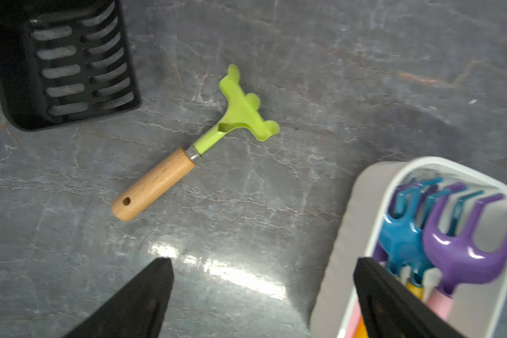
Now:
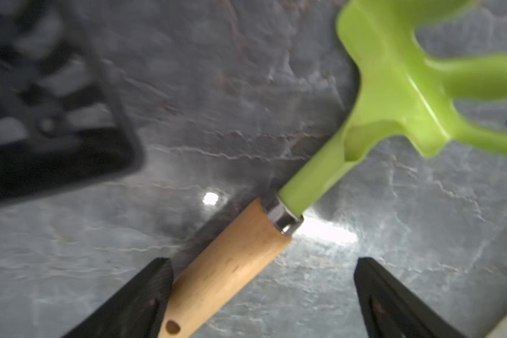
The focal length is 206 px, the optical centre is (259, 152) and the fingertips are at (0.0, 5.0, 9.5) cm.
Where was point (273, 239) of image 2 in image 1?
[187, 160]
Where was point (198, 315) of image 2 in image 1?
[145, 197]
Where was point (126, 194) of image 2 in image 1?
[120, 144]
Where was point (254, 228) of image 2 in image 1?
[178, 155]
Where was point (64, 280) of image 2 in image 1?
[69, 195]
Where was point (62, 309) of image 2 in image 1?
[59, 218]
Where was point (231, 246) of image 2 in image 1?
[166, 162]
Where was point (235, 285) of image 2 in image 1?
[167, 182]
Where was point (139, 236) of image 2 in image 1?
[121, 169]
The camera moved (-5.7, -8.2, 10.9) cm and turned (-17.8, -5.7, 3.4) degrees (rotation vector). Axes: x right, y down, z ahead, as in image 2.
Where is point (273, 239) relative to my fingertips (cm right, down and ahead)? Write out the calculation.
In image 1: (187, 160)
Lens distortion: small
With the camera's turn undone = (187, 160) rotated by (17.8, 5.7, -3.4) degrees = (206, 99)
Shift in y = 99 - 239 = -140 px
Pixels from centre = 99 - 152 = -53 px
Depth = (focal length × move down - pixels from centre × move ahead) / shift = (206 × (-8.2) - (-53) × 10.9) / (-140) = (-1689.2 - (-577.7)) / (-140) = -1111.5 / (-140) = 7.9 cm
Right of the camera ≈ 0.5 cm
Down from the camera ≈ 3.2 cm
From the fingertips = (right, down, depth) - fingertips = (0.5, 3.2, 7.9) - (0.0, 5.0, 9.5) = (0.5, -1.8, -1.6) cm
Between the fingers? no
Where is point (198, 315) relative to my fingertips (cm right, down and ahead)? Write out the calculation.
In image 1: (145, 197)
Lens distortion: small
With the camera's turn undone = (145, 197) rotated by (17.8, 5.7, -3.4) degrees = (173, 137)
Shift in y = 137 - 315 = -178 px
Pixels from centre = 137 - 152 = -15 px
Depth = (focal length × move down - pixels from centre × move ahead) / shift = (206 × (-8.2) - (-15) × 10.9) / (-178) = (-1689.2 - (-163.5)) / (-178) = -1525.7 / (-178) = 8.6 cm
Right of the camera ≈ -2.5 cm
Down from the camera ≈ 6.4 cm
From the fingertips = (right, down, depth) - fingertips = (-2.5, 6.4, 8.6) - (0.0, 5.0, 9.5) = (-2.5, 1.4, -0.9) cm
Between the fingers? maybe
